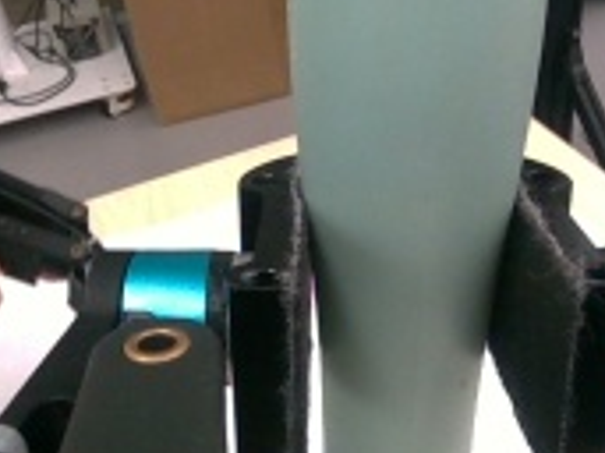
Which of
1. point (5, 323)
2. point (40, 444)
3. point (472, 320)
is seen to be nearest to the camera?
point (40, 444)

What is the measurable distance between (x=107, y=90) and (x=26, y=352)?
1627 mm

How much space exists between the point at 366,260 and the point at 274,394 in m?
0.020

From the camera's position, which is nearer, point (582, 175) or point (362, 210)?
point (362, 210)

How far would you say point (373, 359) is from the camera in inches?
3.88

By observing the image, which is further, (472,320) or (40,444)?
(472,320)

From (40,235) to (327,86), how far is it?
29.3 centimetres

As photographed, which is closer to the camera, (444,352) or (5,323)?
(444,352)

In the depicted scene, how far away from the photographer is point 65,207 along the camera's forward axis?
14.15 inches

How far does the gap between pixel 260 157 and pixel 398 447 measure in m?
0.633

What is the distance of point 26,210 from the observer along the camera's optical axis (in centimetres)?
35.3

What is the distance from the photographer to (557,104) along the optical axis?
4.987ft

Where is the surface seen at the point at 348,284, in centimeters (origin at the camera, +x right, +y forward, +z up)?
(0.6, 9.4, -0.7)

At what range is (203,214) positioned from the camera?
0.654 metres

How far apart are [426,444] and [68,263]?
0.263m

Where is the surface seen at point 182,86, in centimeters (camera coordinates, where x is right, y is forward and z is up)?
(-31.9, 203.7, 37.3)

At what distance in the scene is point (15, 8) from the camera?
8.056ft

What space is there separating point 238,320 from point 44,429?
0.021 meters

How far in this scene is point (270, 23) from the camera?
1998 mm

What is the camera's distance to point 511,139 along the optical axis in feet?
0.278

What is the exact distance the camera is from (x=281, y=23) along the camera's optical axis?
2007mm

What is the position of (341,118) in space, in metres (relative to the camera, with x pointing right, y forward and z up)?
(0.004, 0.082, 0.012)

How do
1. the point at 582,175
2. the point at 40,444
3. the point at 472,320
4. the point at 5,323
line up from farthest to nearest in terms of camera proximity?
the point at 582,175
the point at 5,323
the point at 472,320
the point at 40,444
